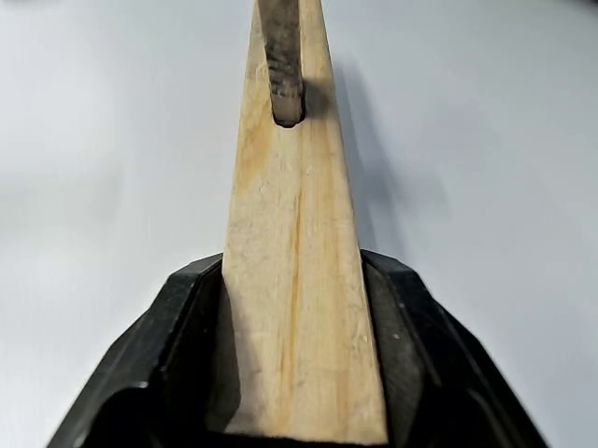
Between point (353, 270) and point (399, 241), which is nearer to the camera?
point (353, 270)

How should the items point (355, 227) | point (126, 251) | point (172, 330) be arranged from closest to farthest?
point (172, 330)
point (355, 227)
point (126, 251)

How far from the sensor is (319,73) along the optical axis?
0.12m

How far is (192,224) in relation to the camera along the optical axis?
0.405ft

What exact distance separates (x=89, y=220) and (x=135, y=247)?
2.6 centimetres

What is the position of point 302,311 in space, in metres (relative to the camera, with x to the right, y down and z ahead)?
(0.001, 0.018, 0.074)

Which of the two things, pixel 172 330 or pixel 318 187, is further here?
pixel 318 187

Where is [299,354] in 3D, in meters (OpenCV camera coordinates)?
(0.001, 0.028, 0.070)

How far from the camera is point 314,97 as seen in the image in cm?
11.0

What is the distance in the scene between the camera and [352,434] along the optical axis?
61mm

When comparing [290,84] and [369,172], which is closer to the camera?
[290,84]

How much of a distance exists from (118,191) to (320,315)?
113 millimetres

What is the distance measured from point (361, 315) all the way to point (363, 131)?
12.3cm

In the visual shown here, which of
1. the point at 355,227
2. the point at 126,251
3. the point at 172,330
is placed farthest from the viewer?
the point at 126,251

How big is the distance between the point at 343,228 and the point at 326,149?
31 mm

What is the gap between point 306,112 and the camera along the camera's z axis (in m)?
0.11

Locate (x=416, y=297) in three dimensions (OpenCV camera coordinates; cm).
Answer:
(2.7, 1.3, 6.4)

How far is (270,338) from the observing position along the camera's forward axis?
0.07 m

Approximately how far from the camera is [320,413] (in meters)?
0.06

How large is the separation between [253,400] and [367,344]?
0.097 ft

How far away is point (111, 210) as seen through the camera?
12.6 centimetres

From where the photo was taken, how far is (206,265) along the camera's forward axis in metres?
0.08

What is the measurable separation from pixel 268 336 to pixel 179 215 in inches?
3.08
